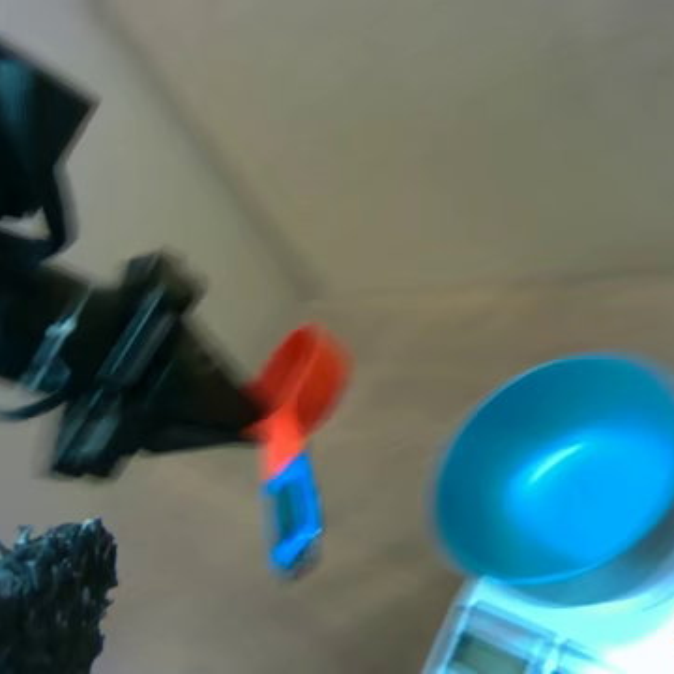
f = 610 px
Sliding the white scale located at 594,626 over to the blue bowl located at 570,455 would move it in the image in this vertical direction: up.
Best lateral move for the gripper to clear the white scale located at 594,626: left.
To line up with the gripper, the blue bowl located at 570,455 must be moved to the left in this image.
